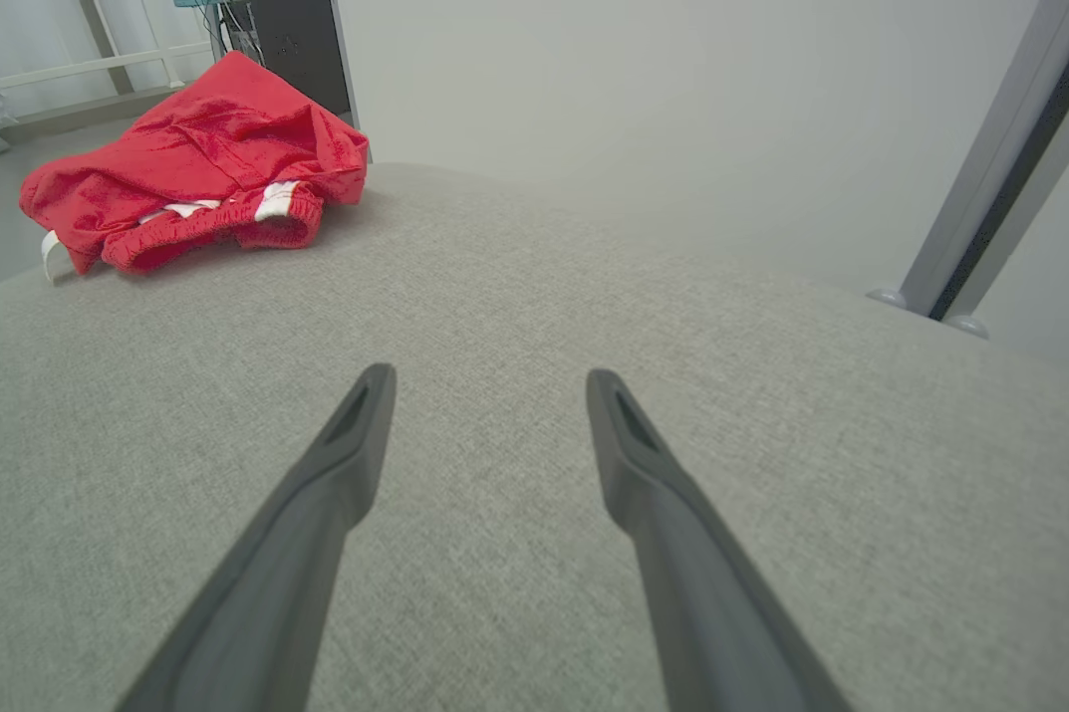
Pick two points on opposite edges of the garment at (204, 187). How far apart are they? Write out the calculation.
Actual span: about 19.9 cm
Edge pixels: (74, 266), (329, 112)
Span in pixels = sqrt((329 - 74)^2 + (266 - 112)^2) = 298 px
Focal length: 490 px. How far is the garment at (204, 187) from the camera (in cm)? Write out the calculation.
Distance from the camera = focal length * actual span / span in pixels = 490 * 19.9 / 298 = 32.7 cm
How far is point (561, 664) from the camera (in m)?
0.126
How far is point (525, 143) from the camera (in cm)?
75.1
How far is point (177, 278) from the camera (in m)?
0.300
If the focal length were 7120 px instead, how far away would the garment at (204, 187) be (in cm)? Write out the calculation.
Distance from the camera = focal length * actual span / span in pixels = 7120 * 19.9 / 298 = 475.5 cm
